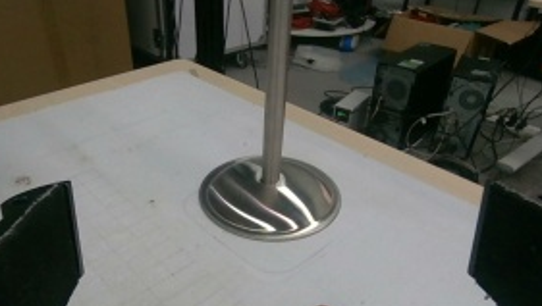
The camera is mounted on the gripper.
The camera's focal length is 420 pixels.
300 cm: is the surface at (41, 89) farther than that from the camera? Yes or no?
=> No
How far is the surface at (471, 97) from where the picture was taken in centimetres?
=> 166 cm
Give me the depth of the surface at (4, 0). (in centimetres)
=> 165 cm
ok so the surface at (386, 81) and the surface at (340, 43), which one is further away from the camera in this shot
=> The surface at (340, 43)
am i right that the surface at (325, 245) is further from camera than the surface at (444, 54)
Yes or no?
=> No
